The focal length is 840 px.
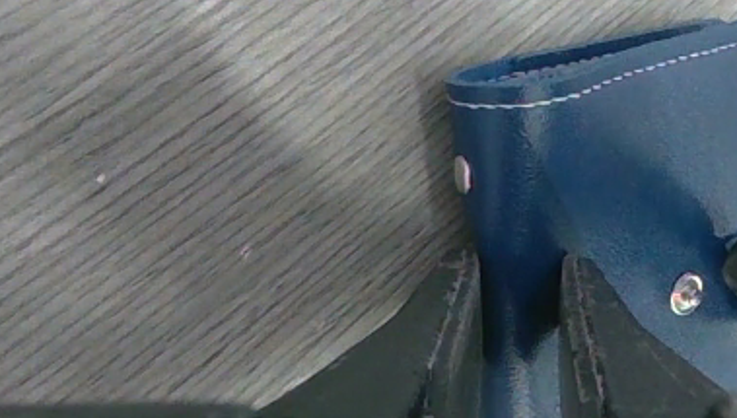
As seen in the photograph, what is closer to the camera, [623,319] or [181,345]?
[623,319]

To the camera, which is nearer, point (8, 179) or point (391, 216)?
point (8, 179)

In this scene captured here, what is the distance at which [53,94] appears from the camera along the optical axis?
0.383 ft

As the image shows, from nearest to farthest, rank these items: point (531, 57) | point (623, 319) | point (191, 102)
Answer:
point (623, 319), point (191, 102), point (531, 57)

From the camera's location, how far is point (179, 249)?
0.129 meters

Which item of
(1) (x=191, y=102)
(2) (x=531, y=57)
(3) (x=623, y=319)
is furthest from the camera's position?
(2) (x=531, y=57)

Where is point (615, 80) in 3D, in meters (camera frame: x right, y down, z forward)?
(0.042, -0.022, 0.137)

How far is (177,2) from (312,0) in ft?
0.064

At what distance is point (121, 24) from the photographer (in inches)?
4.66

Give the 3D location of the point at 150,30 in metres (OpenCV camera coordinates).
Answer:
(-0.029, -0.025, 0.120)

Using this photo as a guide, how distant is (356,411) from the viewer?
0.081 metres

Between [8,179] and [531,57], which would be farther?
[531,57]

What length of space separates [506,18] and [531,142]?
0.027 meters

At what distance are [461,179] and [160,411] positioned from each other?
104mm

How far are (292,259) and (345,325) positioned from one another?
1.6 centimetres

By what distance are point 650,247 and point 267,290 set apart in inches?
2.73

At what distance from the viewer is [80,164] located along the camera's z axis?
120 mm

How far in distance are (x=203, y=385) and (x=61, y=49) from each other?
5.3 centimetres

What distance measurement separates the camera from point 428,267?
0.151m

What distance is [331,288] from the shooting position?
0.142 metres

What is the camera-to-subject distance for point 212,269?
0.434 feet

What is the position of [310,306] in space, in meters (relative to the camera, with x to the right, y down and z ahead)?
(-0.009, 0.016, 0.141)

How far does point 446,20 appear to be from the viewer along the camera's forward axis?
141 mm
